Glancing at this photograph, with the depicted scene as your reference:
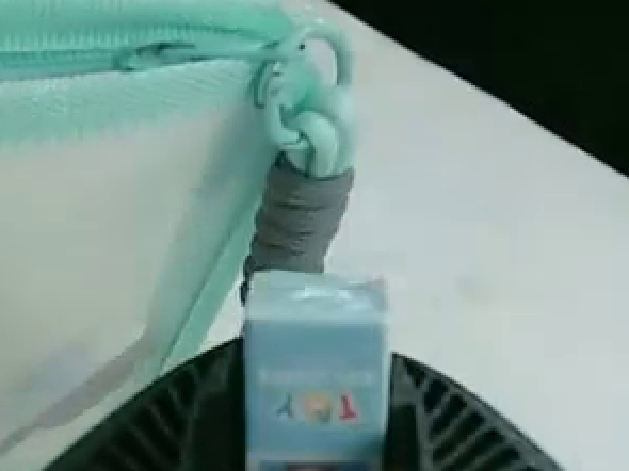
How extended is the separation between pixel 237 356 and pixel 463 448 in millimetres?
34

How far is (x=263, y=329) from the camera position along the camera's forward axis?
120 mm

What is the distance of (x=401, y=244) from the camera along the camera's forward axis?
16.53 inches

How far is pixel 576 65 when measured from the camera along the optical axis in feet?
2.25

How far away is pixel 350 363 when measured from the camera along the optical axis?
12.0cm

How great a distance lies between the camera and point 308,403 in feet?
0.40

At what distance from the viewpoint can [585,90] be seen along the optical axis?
69.7cm

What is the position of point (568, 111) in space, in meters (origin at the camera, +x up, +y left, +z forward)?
(0.093, -0.192, 0.716)

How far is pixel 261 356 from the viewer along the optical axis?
0.397 ft

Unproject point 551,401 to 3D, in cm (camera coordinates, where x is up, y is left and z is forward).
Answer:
(-6.7, -9.6, 38.6)

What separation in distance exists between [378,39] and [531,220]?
0.422 ft

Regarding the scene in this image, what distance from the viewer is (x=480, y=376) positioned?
1.265ft

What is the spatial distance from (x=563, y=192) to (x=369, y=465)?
361mm

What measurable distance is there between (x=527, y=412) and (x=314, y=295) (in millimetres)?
277

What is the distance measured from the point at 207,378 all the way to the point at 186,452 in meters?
0.02

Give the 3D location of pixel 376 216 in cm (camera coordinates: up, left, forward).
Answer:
(0.9, -2.8, 42.6)

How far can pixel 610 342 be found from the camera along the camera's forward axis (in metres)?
0.41
